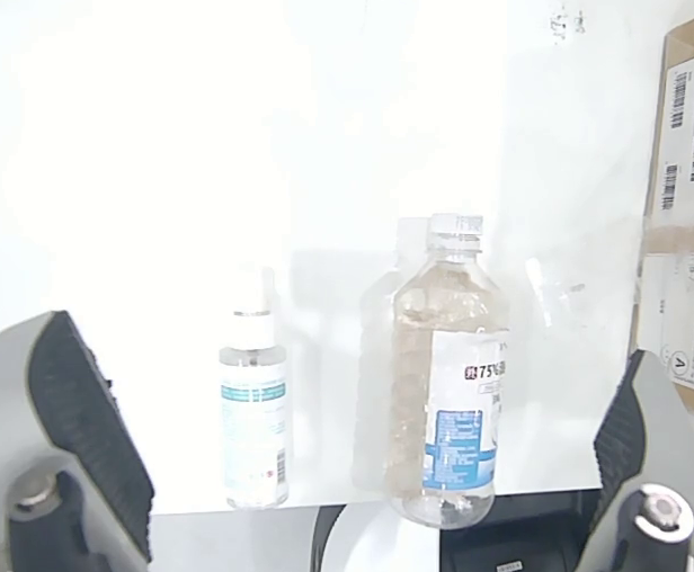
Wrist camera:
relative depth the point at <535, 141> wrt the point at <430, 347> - 5 cm.
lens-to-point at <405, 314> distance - 32 cm.
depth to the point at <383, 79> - 33 cm.
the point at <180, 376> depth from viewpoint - 33 cm.
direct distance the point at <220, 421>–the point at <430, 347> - 13 cm.
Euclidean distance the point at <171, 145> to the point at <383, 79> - 13 cm.
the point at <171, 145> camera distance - 31 cm.
